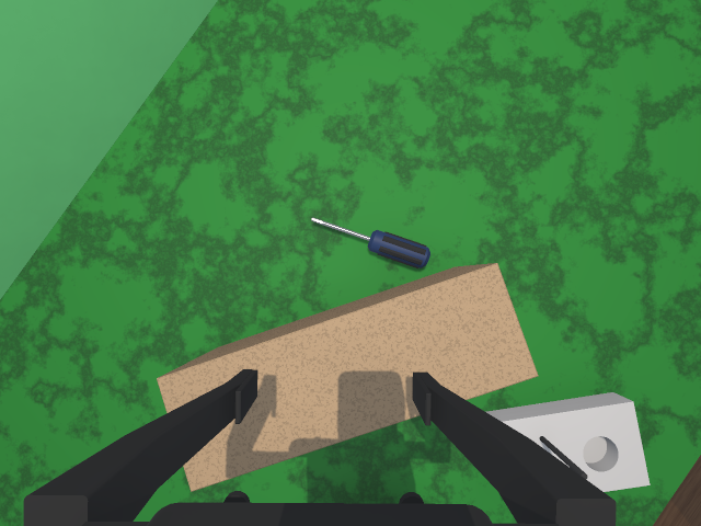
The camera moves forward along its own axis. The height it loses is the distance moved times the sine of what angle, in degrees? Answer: 87
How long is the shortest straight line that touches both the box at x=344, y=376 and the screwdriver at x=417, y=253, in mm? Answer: 9
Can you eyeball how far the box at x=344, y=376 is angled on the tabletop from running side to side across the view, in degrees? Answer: 19
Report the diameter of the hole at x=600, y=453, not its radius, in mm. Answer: 27
